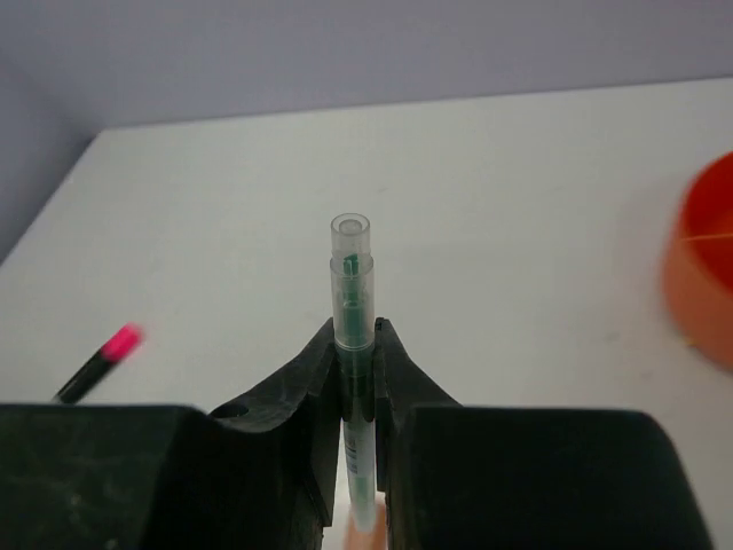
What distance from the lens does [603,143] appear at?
454mm

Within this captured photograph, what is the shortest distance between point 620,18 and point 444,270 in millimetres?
294

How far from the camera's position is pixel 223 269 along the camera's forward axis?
0.514 meters

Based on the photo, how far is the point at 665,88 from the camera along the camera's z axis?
1.534 ft

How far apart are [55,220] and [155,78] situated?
0.264m

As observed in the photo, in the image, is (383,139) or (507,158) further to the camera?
(383,139)

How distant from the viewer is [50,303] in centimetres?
57.1

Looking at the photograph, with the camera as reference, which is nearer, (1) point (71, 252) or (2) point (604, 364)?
(2) point (604, 364)

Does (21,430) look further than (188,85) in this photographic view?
No

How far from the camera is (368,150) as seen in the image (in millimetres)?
552

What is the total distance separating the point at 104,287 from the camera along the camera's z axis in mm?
557

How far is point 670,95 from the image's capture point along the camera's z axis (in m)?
0.461

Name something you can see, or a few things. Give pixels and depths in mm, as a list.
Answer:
- green pen (352, 287): 104 mm
- pink-capped highlighter (101, 361): 478 mm

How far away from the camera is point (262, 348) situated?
441 mm

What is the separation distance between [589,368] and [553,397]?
3.6cm

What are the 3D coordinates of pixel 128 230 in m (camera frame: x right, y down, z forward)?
(-0.336, -0.055, 0.605)

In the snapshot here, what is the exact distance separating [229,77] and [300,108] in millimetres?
100

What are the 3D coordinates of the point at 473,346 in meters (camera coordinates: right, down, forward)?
(0.082, 0.063, 0.381)
